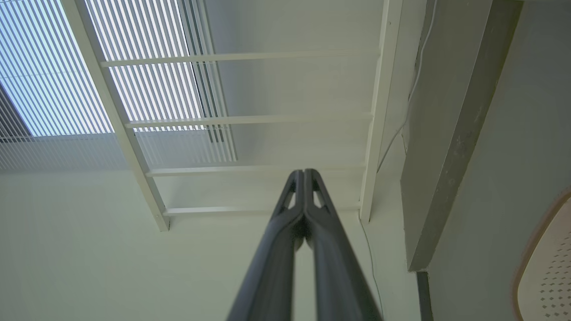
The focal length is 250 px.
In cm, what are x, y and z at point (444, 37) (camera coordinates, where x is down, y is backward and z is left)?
(-34.3, -65.2, -44.4)

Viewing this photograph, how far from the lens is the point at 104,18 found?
727 mm

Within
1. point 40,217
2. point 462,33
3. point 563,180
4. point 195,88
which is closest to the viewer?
point 563,180

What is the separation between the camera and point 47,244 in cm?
111.0

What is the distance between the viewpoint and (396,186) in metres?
1.030

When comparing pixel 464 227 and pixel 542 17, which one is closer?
pixel 542 17

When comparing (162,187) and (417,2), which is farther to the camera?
(162,187)

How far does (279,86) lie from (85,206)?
3.441ft

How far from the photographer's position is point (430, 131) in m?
0.755

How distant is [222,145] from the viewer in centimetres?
107.3

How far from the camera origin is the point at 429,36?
73.0 cm

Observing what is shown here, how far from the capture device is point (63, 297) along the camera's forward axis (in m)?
1.028

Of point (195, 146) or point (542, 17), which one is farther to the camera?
point (195, 146)

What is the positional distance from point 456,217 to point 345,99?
0.564 metres

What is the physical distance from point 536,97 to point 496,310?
0.538 m

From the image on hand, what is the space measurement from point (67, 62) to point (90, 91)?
0.426 feet

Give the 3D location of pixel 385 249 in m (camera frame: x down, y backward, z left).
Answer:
(0.364, -0.981, -0.407)

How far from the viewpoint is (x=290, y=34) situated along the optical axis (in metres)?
0.842

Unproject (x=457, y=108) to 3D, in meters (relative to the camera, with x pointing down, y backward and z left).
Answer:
(-0.136, -0.611, -0.447)

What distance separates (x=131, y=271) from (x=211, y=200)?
1.433 feet

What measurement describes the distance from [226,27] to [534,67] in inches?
32.93

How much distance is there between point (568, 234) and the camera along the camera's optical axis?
1.061ft

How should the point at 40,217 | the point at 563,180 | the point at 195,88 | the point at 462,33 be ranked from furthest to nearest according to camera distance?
the point at 40,217 → the point at 195,88 → the point at 462,33 → the point at 563,180
